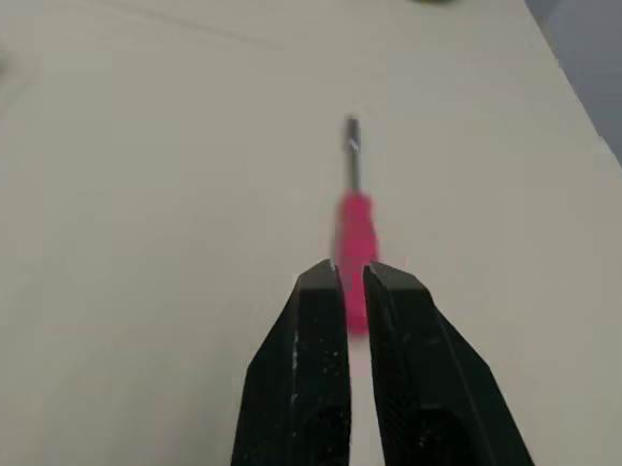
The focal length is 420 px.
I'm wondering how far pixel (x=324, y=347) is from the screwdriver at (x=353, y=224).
0.165 metres.

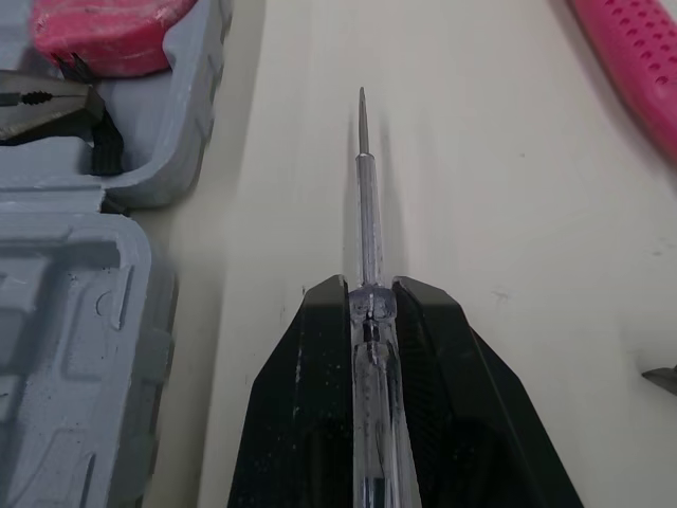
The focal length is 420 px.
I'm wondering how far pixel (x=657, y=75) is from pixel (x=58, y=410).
0.186 metres.

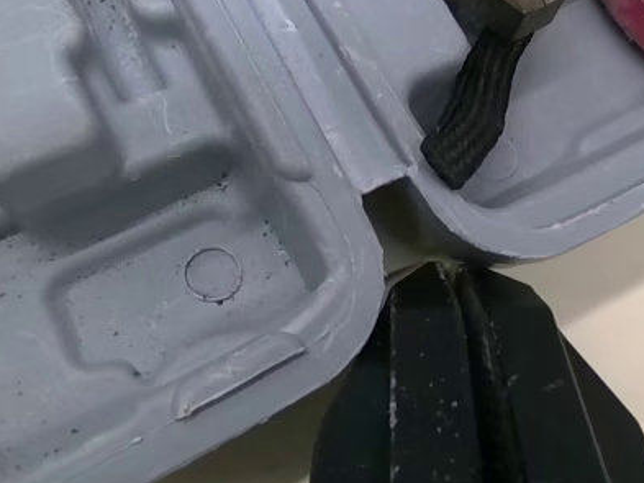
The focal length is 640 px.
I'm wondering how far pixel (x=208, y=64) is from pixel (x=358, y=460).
0.054 metres.

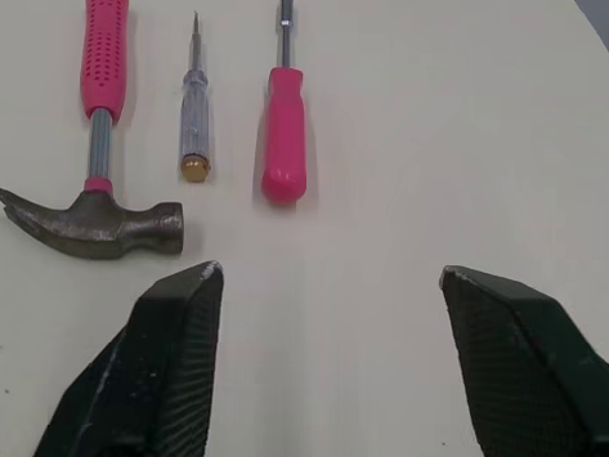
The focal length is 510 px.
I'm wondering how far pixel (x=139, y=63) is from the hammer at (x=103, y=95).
0.038 metres.

